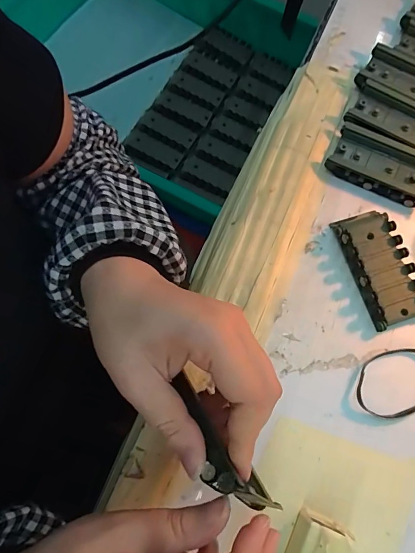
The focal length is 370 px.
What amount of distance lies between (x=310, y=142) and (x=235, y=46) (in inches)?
17.11

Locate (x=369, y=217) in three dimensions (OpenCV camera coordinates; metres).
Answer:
(0.135, -0.047, 0.307)

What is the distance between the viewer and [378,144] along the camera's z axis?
1.070 feet

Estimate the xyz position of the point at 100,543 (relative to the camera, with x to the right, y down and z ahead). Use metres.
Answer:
(-0.049, 0.125, 0.164)

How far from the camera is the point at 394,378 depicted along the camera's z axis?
10.35 inches

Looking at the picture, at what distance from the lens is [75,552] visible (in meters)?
0.164

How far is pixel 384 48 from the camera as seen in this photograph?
1.192ft

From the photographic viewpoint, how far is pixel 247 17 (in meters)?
0.645

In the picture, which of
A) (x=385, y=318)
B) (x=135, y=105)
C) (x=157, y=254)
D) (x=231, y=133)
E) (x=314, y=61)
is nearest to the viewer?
(x=157, y=254)

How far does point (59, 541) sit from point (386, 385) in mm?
228

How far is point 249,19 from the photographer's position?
0.643 m

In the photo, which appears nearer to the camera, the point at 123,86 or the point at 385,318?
the point at 385,318

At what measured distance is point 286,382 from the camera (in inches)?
10.51

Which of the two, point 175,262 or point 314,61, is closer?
point 175,262

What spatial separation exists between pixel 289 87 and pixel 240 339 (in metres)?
0.294

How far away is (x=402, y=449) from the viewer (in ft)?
0.801

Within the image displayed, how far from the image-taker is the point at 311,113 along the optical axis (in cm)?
35.2

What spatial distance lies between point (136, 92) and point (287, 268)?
0.524m

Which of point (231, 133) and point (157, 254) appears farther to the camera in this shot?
point (231, 133)

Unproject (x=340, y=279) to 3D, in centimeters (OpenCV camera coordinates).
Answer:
(10.8, 0.4, 29.6)

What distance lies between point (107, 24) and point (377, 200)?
0.674 meters

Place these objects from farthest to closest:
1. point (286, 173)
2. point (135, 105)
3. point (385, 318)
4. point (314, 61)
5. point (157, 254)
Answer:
point (135, 105) → point (314, 61) → point (286, 173) → point (385, 318) → point (157, 254)

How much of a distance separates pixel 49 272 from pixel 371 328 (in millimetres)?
231
